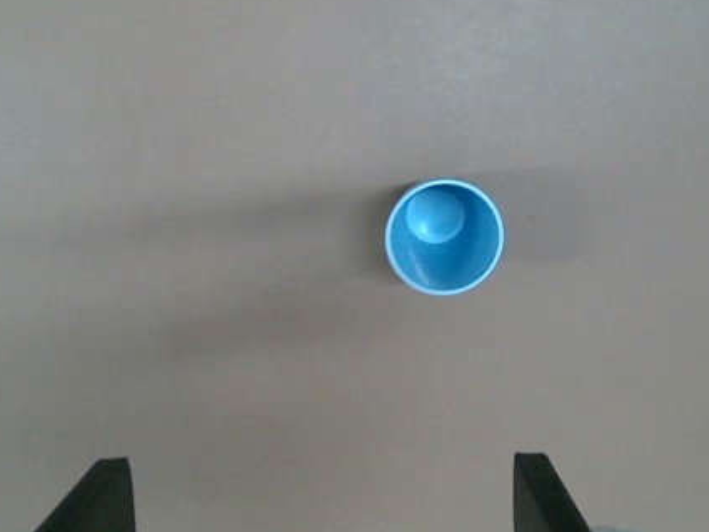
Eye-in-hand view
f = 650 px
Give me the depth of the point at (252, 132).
The z-distance from the camera to the point at (252, 132) is 53.4 centimetres.
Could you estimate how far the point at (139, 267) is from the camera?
The point at (139, 267) appears at a camera distance of 56.7 centimetres.
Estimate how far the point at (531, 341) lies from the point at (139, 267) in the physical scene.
The distance of the point at (139, 267) from the point at (531, 341) is about 34.6 centimetres.
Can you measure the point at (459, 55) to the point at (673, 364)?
The 3D distance between the point at (459, 55) and the point at (673, 364) comes to 32.0 centimetres.
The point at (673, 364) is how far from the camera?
The camera sees the point at (673, 364) at a depth of 55.4 centimetres.
